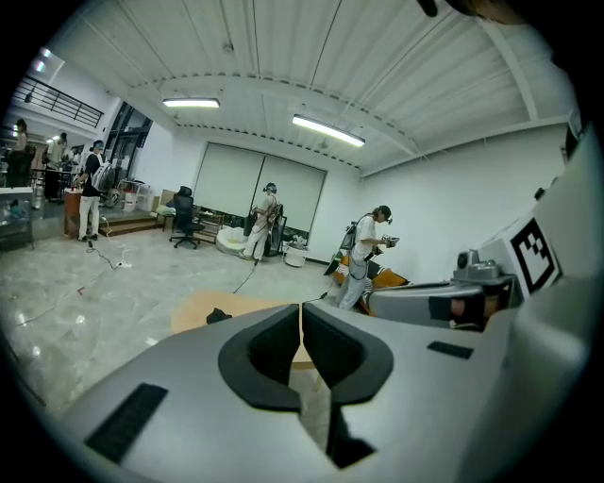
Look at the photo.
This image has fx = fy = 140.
Input: Quick sanity check: the umbrella @ column 218, row 316 more than 1 ft out from the camera? True or false?
Output: true
Input: camera distance: the spot at column 374, row 173 less than the table @ column 192, row 309? True or false?
Output: false
Input: Now find how far the spot at column 314, row 140 is from the table @ column 192, row 309. Tell me briefly.
Output: Looks like 11.5 ft.
Input: Distance from camera to the spot at column 243, row 290: does it exceed 2 ft? True or false?
Output: true
